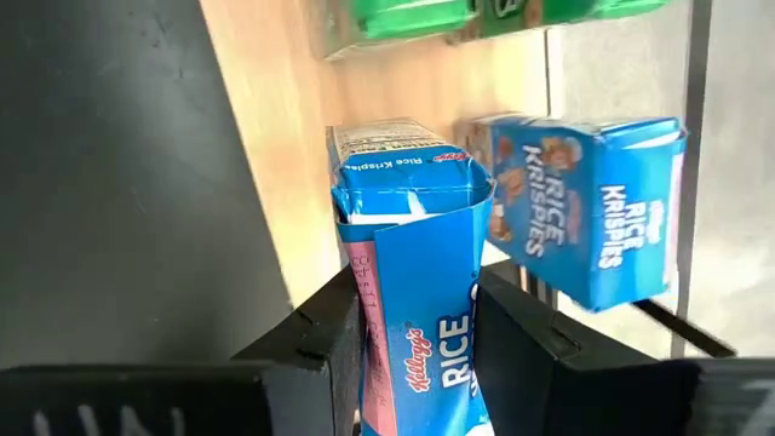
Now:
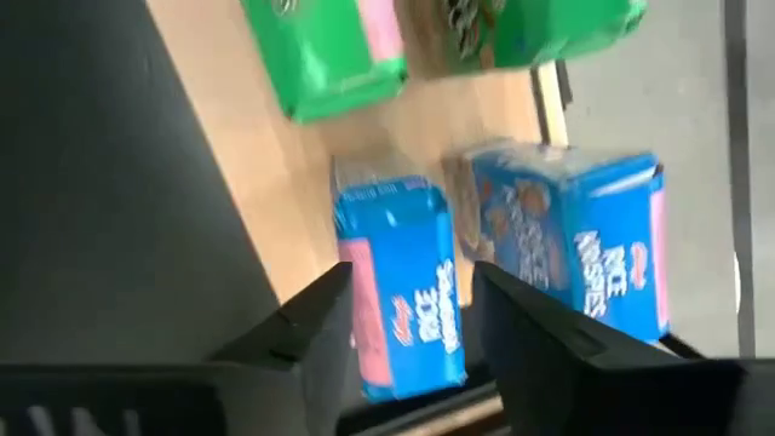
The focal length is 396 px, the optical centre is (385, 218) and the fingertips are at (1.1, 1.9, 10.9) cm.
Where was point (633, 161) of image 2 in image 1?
[662, 123]
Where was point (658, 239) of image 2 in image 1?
[674, 199]
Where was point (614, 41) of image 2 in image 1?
[660, 5]
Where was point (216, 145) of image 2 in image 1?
[230, 81]
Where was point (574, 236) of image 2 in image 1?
[601, 190]
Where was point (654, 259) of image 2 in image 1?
[669, 218]
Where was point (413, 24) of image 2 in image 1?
out of view
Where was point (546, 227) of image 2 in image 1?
[570, 183]
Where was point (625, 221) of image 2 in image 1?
[649, 178]
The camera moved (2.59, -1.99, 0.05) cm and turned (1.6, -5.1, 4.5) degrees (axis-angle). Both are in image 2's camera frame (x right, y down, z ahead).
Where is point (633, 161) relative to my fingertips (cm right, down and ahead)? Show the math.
Match in image 1: (662, 123)
Lens distortion: small
Without the rotation = (662, 123) rotated by (-1.6, 5.1, -4.5) degrees = (707, 104)
Disparity in x = 707 - 633 = 74 px
Pixels from centre = 707 - 385 = 322 px
Depth = (focal length * move right - pixels from centre * move ahead) / disparity = (396 * 2.59 - 322 * 0.05) / 74 = (1025.64 - 16.1) / 74 = 1009.54 / 74 = 13.6 cm
Right of the camera = (x - centre x) * depth / focal length = (633 - 385) * 13.6 / 396 = 8.5 cm
Down from the camera = (y - centre y) * depth / focal length = (161 - 218) * 13.6 / 396 = -2.0 cm
Offset = (right, down, depth) - fingertips = (8.5, -2.0, 13.6) - (1.1, 1.9, 10.9) = (7.4, -3.9, 2.7) cm
Would the fingertips close on that exact spot? no
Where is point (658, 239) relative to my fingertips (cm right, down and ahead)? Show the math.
Match in image 1: (674, 199)
Lens distortion: small
Without the rotation = (674, 199) rotated by (-1.6, 5.1, -4.5) degrees = (729, 183)
Disparity in x = 729 - 658 = 71 px
Pixels from centre = 729 - 385 = 344 px
Depth = (focal length * move right - pixels from centre * move ahead) / disparity = (396 * 2.59 - 344 * 0.05) / 71 = (1025.64 - 17.2) / 71 = 1008.44 / 71 = 14.2 cm
Right of the camera = (x - centre x) * depth / focal length = (658 - 385) * 14.2 / 396 = 9.8 cm
Down from the camera = (y - centre y) * depth / focal length = (239 - 218) * 14.2 / 396 = 0.8 cm
Offset = (right, down, depth) - fingertips = (9.8, 0.8, 14.2) - (1.1, 1.9, 10.9) = (8.7, -1.1, 3.3) cm
Would the fingertips close on that exact spot? no
